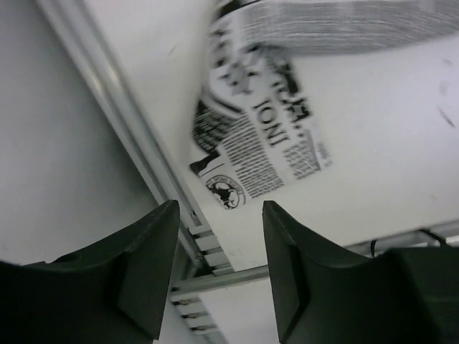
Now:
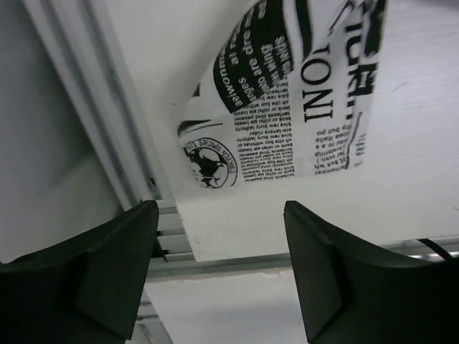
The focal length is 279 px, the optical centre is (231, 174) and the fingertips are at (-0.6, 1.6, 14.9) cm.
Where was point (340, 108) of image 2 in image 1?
[292, 131]
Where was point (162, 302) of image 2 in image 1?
[216, 310]
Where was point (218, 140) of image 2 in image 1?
[224, 174]
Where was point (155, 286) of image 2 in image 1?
[208, 295]
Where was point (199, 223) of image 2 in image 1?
[229, 238]
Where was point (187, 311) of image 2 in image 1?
[237, 318]
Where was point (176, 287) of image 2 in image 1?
[224, 294]
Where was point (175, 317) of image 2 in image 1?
[230, 325]
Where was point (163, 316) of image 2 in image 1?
[220, 325]
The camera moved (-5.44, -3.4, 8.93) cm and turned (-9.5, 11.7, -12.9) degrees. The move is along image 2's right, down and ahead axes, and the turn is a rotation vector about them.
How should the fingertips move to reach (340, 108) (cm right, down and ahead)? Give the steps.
In image 1: (292, 131)
Lens distortion: small
Corrected for the turn = (292, 131) rotated by (9.5, -11.7, 12.9) degrees = (249, 93)
Shift in x = 249 - 340 = -91 px
Pixels from centre = 249 - 231 = 18 px
Depth = (focal length * move right - pixels from centre * move ahead) / shift = (279 * (-5.44) - 18 * 8.93) / (-91) = (-1517.76 - 160.74) / (-91) = -1678.5 / (-91) = 18.4 cm
Right of the camera = (x - centre x) * depth / focal length = (340 - 231) * 18.4 / 279 = 7.2 cm
Down from the camera = (y - centre y) * depth / focal length = (108 - 174) * 18.4 / 279 = -4.4 cm
From the fingertips = (right, down, depth) - fingertips = (7.2, -4.4, 18.4) - (-0.6, 1.6, 14.9) = (7.8, -6.0, 3.5) cm
Between the fingers? no
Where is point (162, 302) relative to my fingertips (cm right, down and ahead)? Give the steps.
In image 1: (216, 310)
Lens distortion: small
Corrected for the turn = (216, 310) rotated by (9.5, -11.7, 12.9) degrees = (136, 248)
Shift in y = 248 - 302 = -54 px
Pixels from centre = 248 - 174 = 74 px
Depth = (focal length * move down - pixels from centre * move ahead) / shift = (279 * (-3.4) - 74 * 8.93) / (-54) = (-948.6 - 660.82) / (-54) = -1609.42 / (-54) = 29.8 cm
Right of the camera = (x - centre x) * depth / focal length = (162 - 231) * 29.8 / 279 = -7.4 cm
Down from the camera = (y - centre y) * depth / focal length = (302 - 174) * 29.8 / 279 = 13.7 cm
From the fingertips = (right, down, depth) - fingertips = (-7.4, 13.7, 29.8) - (-0.6, 1.6, 14.9) = (-6.8, 12.1, 14.9) cm
Between the fingers? no
